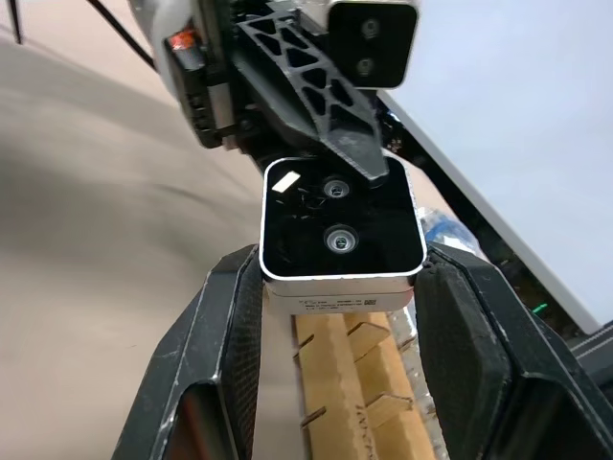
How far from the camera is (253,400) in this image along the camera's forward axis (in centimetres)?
7.8

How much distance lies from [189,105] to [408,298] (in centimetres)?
10.4

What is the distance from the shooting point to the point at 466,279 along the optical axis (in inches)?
2.97

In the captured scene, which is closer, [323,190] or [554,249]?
[323,190]

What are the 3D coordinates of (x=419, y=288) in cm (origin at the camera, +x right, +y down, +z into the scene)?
(2.8, 1.5, 9.1)

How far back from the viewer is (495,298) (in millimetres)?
68

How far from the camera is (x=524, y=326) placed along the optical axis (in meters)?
0.063

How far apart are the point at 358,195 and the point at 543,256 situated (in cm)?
85.2

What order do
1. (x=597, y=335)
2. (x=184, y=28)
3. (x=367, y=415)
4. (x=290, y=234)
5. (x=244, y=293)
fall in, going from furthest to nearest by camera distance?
(x=597, y=335)
(x=367, y=415)
(x=184, y=28)
(x=290, y=234)
(x=244, y=293)

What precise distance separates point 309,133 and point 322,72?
0.021m

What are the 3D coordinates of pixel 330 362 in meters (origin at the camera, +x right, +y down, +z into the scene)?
(0.017, 0.078, 0.220)

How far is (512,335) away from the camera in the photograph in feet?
0.200

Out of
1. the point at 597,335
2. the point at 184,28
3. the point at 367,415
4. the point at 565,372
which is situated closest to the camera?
the point at 565,372

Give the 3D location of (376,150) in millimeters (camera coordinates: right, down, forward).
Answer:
(21, -21, 104)

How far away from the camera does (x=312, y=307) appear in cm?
10.2

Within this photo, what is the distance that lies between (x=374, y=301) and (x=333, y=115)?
0.052 metres

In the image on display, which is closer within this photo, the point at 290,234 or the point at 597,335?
the point at 290,234

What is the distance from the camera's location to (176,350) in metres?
0.064

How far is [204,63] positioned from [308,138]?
54mm

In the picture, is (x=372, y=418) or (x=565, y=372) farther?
(x=372, y=418)

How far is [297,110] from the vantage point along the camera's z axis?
105 millimetres

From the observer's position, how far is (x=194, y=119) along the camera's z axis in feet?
0.487

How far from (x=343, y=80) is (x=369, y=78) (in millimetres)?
73
